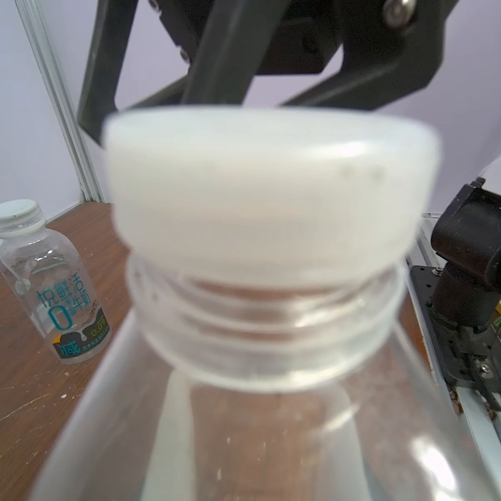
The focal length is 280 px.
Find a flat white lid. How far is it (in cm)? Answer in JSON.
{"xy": [14, 214], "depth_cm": 23.2}
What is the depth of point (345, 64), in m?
0.080
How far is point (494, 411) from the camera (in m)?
0.263
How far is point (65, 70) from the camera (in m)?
0.545
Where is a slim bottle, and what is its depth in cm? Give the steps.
Position in the image: (51, 282)
Edge pixels: (2, 203), (96, 354)
Apparent size = √((96 − 2)² + (354 − 203)²) = 178 px
True size ≈ 16.6 cm
Distance = focal length × true size / apparent size = 280 × 16.6 / 178 = 26.1 cm
